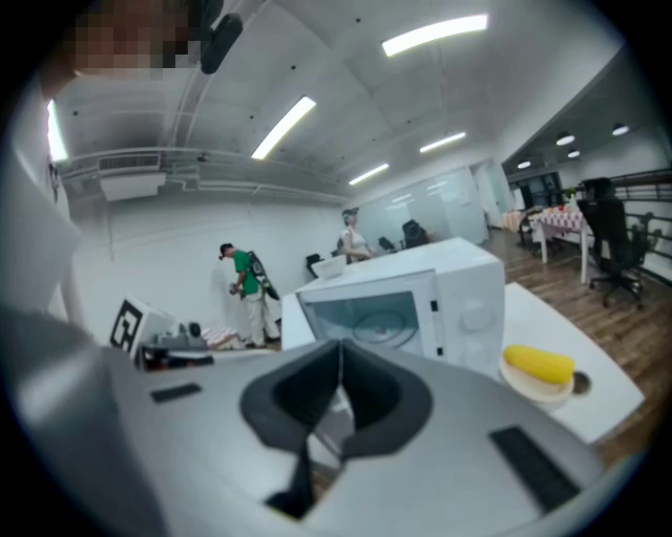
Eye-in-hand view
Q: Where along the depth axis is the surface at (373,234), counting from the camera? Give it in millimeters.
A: 5718
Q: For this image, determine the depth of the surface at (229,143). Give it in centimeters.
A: 221.9
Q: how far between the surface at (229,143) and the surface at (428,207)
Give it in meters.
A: 5.437
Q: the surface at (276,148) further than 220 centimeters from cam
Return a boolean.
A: true
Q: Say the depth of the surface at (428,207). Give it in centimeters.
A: 444.1
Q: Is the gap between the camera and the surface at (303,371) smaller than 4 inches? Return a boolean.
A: true
